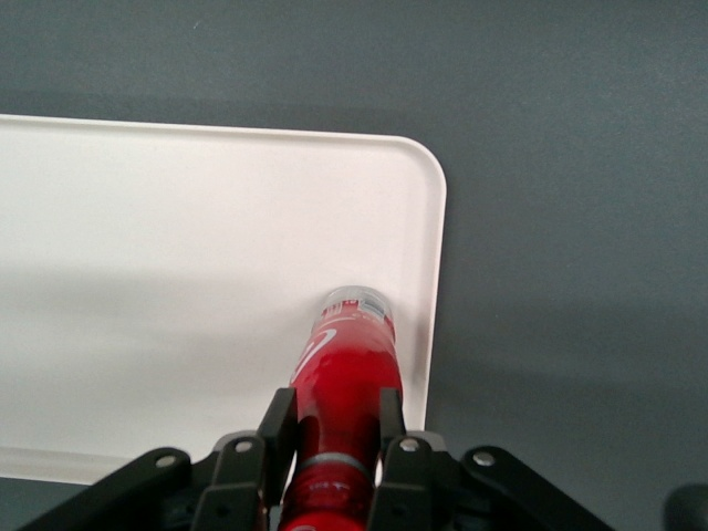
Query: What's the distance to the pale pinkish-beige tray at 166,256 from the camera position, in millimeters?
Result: approx. 300 mm
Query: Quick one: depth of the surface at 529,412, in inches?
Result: approx. 12.2 in
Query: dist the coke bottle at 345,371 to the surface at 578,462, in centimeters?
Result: approx. 23.8 cm
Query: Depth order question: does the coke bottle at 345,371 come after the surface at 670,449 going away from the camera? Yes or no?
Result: no
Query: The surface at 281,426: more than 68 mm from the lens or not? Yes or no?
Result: yes
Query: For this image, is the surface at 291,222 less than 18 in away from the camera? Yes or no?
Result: yes
